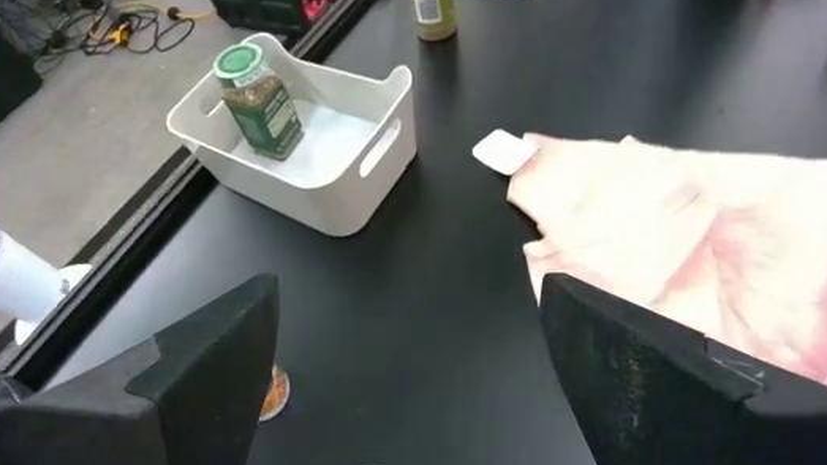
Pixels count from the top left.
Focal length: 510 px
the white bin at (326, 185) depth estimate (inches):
15
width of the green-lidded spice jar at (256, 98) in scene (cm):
5
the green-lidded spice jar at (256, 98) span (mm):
112
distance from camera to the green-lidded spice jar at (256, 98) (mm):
441
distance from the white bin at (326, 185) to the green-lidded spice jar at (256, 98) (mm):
124
